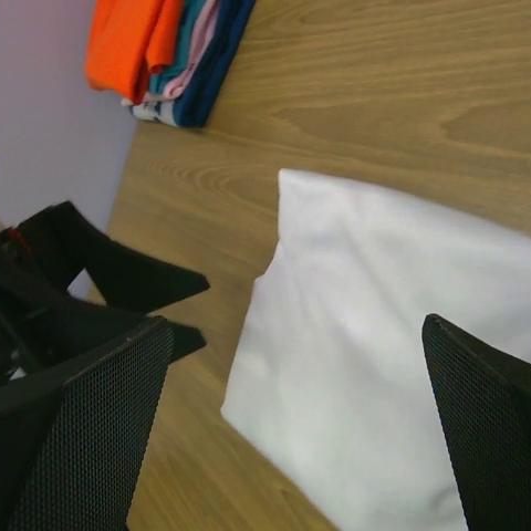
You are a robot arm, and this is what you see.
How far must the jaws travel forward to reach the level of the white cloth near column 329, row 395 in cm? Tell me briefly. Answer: About 2.8cm.
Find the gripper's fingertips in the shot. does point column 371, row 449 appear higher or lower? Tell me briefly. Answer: In the shot, point column 371, row 449 appears lower than the gripper's fingertips.
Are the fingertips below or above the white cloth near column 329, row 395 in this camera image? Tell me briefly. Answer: In the camera image, the fingertips are above the white cloth near column 329, row 395.
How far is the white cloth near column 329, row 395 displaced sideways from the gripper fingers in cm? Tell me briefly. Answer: Something like 1.7cm right.
